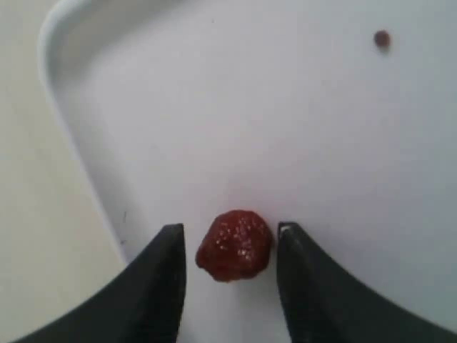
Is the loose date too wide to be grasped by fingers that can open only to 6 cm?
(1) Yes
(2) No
2
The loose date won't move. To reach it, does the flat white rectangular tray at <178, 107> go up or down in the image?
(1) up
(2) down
2
